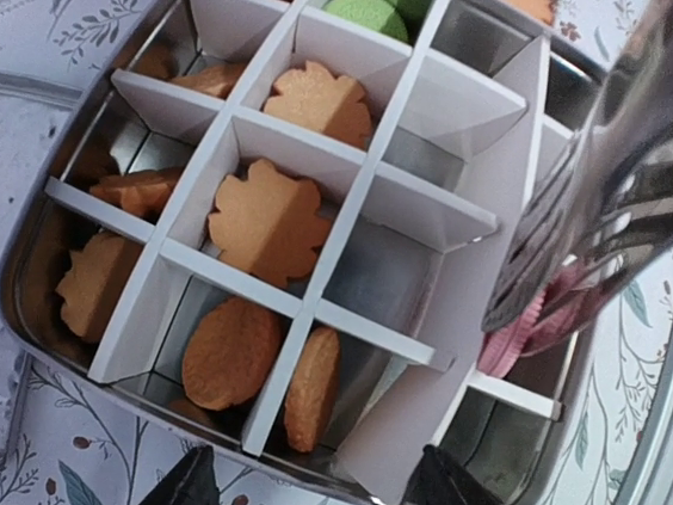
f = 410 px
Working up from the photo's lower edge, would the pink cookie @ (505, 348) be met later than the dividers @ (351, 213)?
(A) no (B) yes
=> A
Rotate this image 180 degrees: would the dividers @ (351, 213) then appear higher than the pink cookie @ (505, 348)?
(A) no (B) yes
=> A
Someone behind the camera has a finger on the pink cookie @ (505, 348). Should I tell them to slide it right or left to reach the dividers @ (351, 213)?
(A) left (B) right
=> A
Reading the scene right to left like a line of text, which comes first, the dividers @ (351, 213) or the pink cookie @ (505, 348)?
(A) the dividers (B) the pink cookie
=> B
